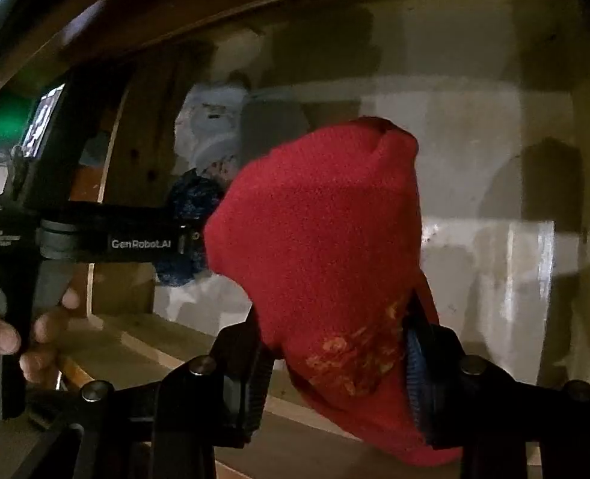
**Question:** Which one's further back, the spot at pixel (371,137) or the spot at pixel (575,302)?
**Answer:** The spot at pixel (575,302).

**Question:** The spot at pixel (356,269) is how far from the camera?
**Answer:** ~90mm.

**Question:** Which of the spot at pixel (78,125) or the spot at pixel (133,80) is the shorter distance from the camera?
**Answer:** The spot at pixel (78,125).

**Question:** Which is the far one, the spot at pixel (436,26) or the spot at pixel (417,404)?
**Answer:** The spot at pixel (436,26).

